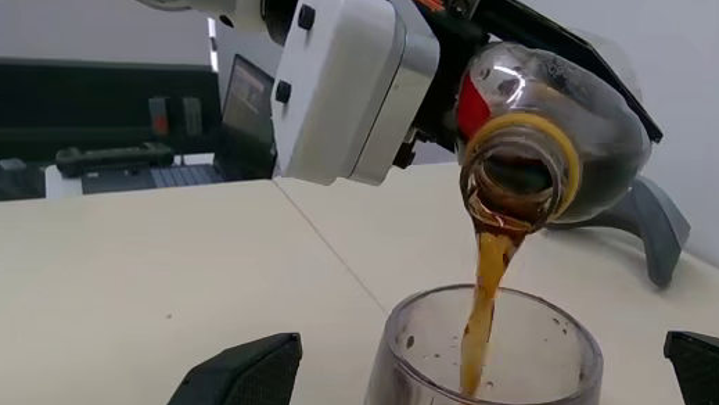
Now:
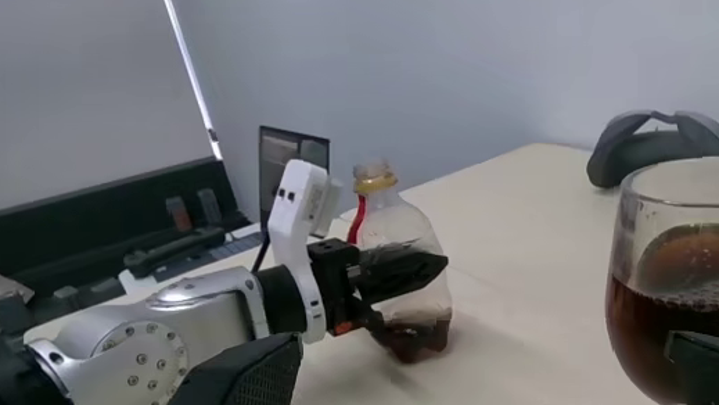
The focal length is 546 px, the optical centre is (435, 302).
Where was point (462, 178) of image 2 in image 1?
[423, 174]
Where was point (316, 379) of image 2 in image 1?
[155, 352]
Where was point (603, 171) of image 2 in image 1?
hidden
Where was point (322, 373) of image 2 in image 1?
[165, 347]
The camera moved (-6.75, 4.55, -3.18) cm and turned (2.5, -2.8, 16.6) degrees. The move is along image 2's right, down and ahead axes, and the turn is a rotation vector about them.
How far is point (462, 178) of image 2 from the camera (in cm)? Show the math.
Match in image 1: (423, 174)
Lens distortion: small
Corrected for the turn = (423, 174) rotated by (-2.5, 2.8, -16.6) degrees = (417, 204)
Disparity in x = 417 - 462 = -45 px
Pixels from centre = 417 - 435 = -18 px
Depth = (focal length × move right - pixels from centre × move ahead) / disparity = (546 × (-6.75) - (-18) × (-3.18)) / (-45) = (-3685.5 - 57.24) / (-45) = -3742.74 / (-45) = 83.2 cm
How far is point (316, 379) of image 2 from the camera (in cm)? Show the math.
Match in image 1: (155, 352)
Lens distortion: small
Corrected for the turn = (155, 352) rotated by (-2.5, 2.8, -16.6) degrees = (214, 448)
Disparity in x = 214 - 316 = -102 px
Pixels from centre = 214 - 435 = -221 px
Depth = (focal length × move right - pixels from centre × move ahead) / disparity = (546 × (-6.75) - (-221) × (-3.18)) / (-102) = (-3685.5 - 702.78) / (-102) = -4388.28 / (-102) = 43.0 cm
